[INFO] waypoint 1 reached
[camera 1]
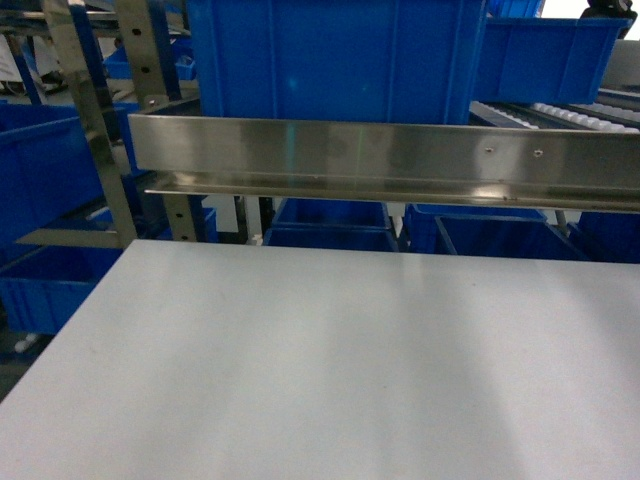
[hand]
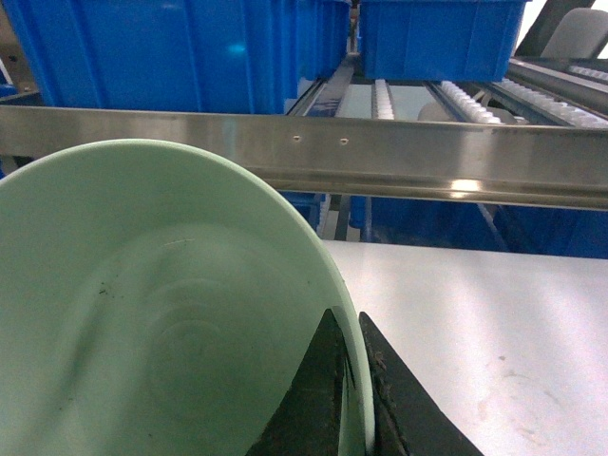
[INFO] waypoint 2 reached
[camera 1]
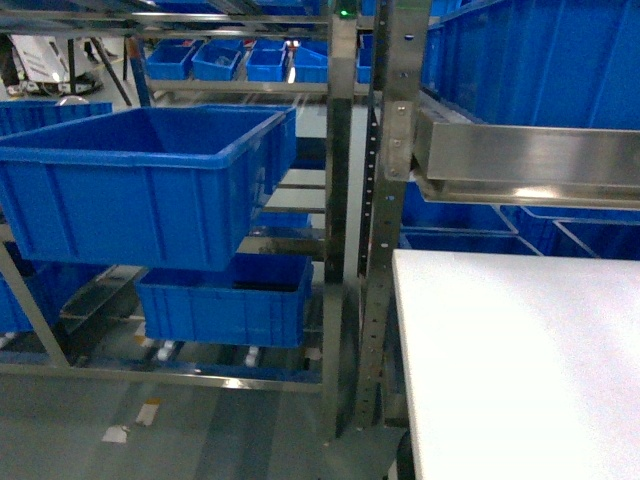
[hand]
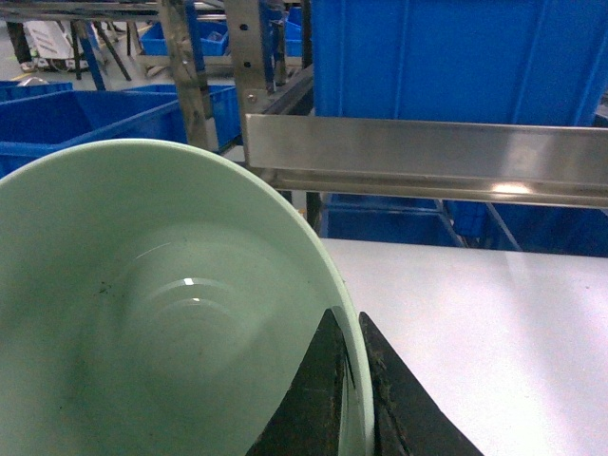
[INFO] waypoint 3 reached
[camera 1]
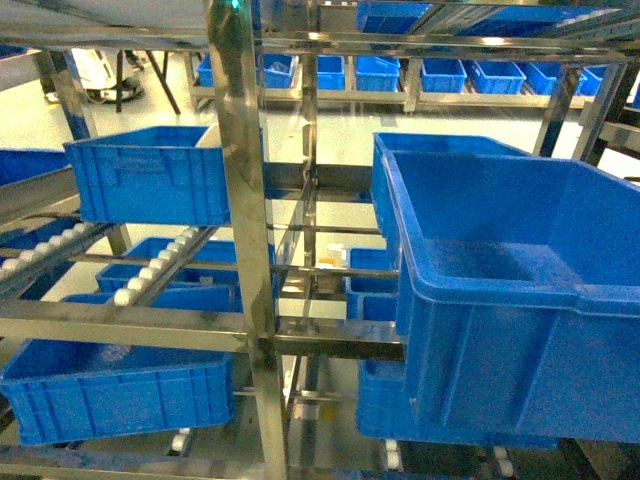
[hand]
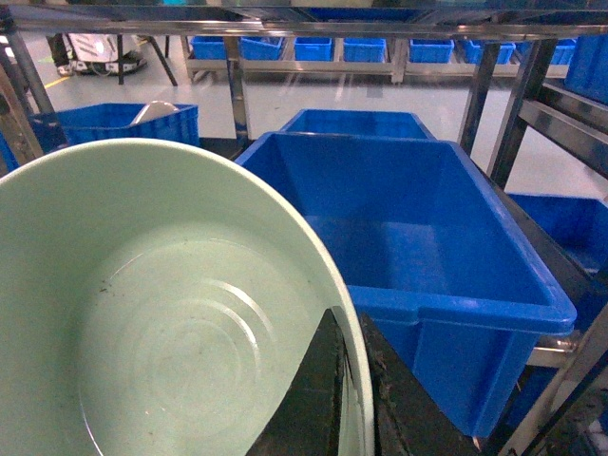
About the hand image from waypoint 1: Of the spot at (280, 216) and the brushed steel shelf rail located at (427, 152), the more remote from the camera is the brushed steel shelf rail located at (427, 152).
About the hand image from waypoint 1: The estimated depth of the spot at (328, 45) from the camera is 86 cm.
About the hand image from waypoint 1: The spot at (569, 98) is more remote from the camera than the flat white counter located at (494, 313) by 36 cm.
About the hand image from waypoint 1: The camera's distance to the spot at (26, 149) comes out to 53 cm.
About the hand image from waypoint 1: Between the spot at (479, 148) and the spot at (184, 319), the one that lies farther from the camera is the spot at (479, 148).
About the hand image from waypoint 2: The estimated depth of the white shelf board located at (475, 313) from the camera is 46 cm.
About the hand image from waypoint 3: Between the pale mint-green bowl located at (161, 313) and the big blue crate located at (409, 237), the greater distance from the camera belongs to the big blue crate.
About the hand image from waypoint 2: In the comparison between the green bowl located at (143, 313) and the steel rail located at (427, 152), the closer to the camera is the green bowl.
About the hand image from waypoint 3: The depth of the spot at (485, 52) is 95 cm.
